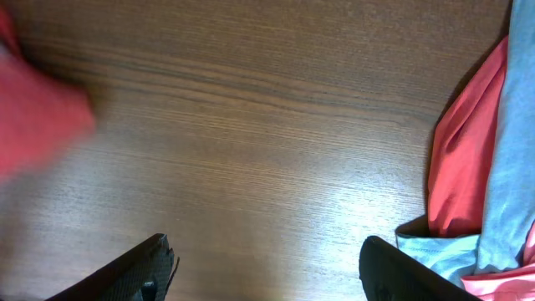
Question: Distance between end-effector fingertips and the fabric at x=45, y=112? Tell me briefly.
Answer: 28.3 centimeters.

